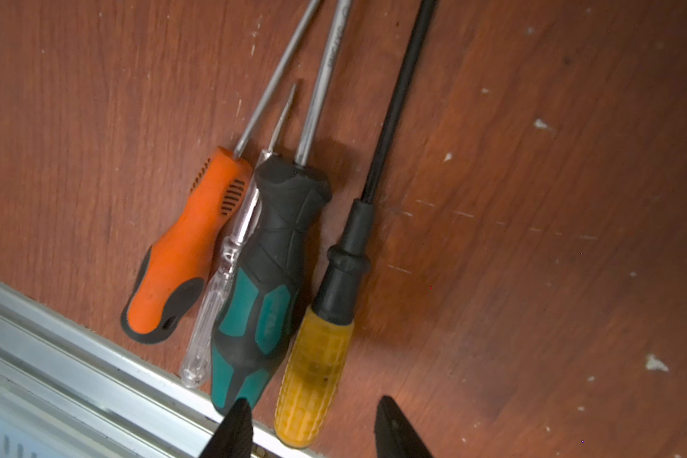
What lateral offset separates the flat-blade screwdriver seen at (175, 265) from the gripper's fingertips?
a) left: 56 millimeters
b) right: 56 millimeters
Answer:
a
how much further does the gripper need to advance to be level with the flat-blade screwdriver seen at (175, 265)
a) 38 millimeters
b) 157 millimeters
c) 77 millimeters
Answer:
a
In the tool frame, what's the up-or-down component of the offset to the flat-blade screwdriver seen at (175, 265) from the tool axis?
a) up: 29 millimeters
b) down: 29 millimeters
Answer:
a
